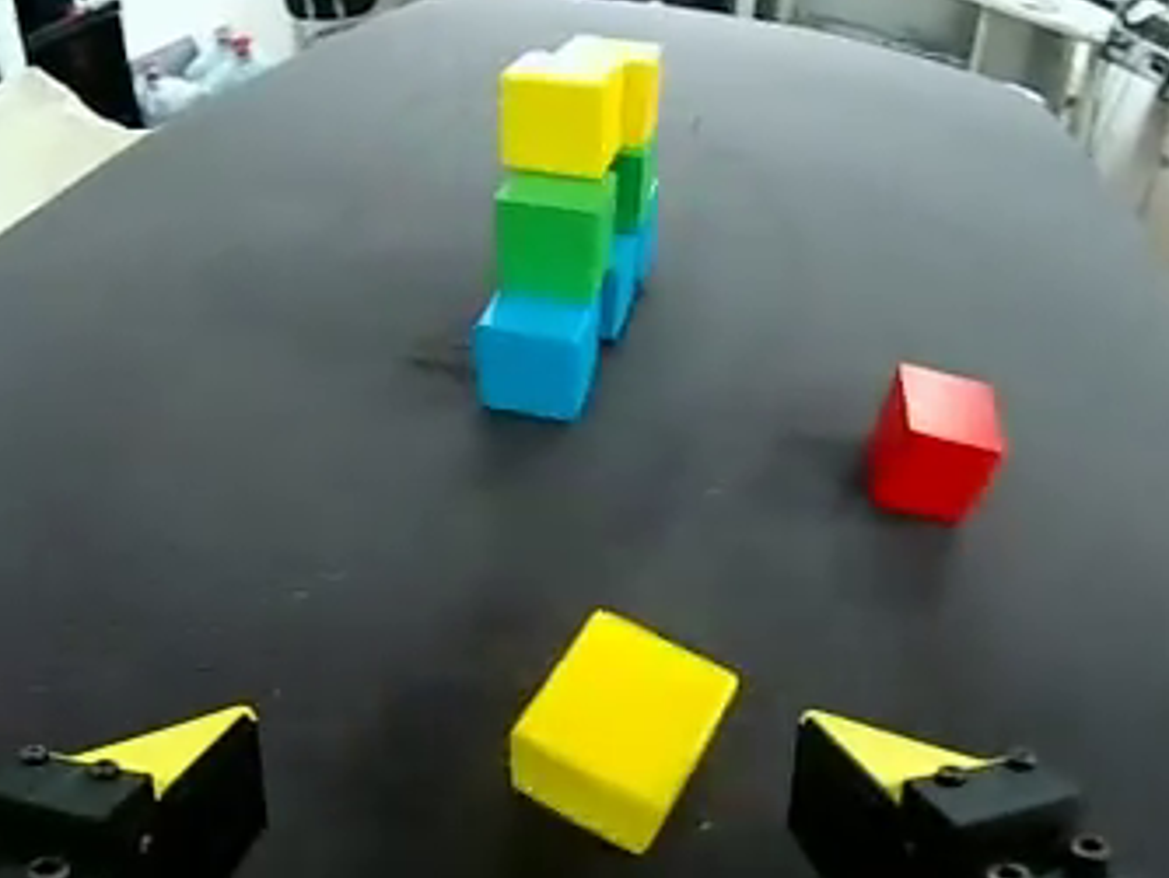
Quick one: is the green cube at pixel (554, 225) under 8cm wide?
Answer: yes
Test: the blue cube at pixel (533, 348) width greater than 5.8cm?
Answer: no
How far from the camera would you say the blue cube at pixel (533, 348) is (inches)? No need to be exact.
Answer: I'd say 8in.
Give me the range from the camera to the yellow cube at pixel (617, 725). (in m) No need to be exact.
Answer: Estimated at 0.12m.
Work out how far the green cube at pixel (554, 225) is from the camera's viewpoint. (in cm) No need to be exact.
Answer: That's 19cm.
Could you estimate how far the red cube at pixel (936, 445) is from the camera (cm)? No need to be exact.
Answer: It's roughly 17cm from the lens.
